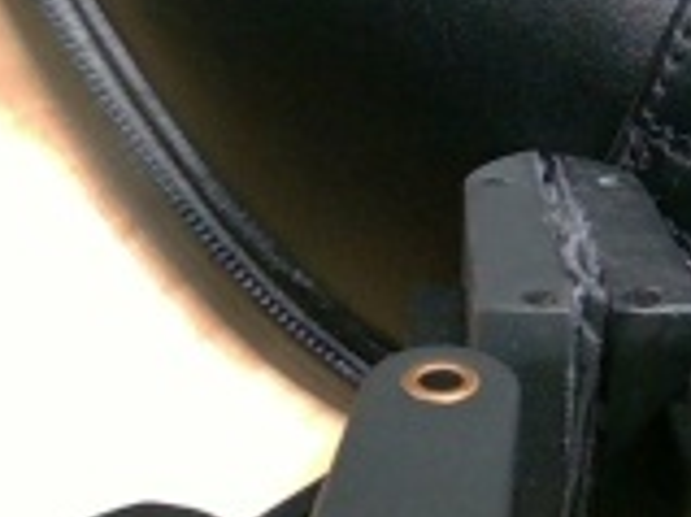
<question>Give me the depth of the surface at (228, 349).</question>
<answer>13.8cm.</answer>
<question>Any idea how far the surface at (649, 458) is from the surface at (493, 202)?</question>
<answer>2.9cm.</answer>
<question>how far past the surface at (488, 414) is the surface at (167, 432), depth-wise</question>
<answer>6.5cm.</answer>
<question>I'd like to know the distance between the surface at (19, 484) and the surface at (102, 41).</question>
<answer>6.0cm.</answer>
